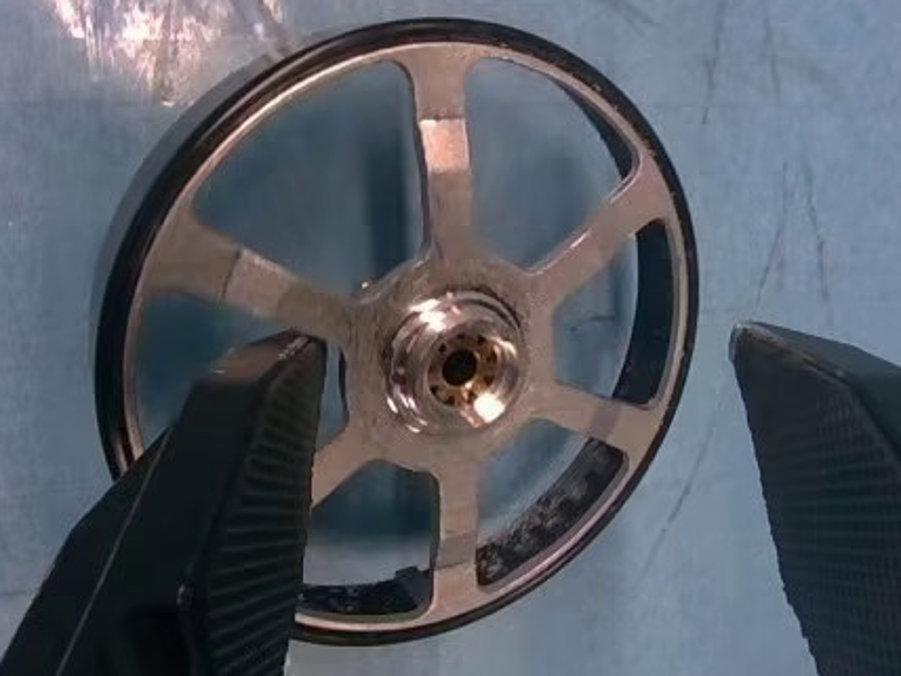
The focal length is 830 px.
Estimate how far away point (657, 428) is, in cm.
14.1
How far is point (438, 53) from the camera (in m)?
0.113
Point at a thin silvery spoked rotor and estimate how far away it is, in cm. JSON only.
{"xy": [449, 344], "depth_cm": 11.1}
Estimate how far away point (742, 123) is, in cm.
15.9
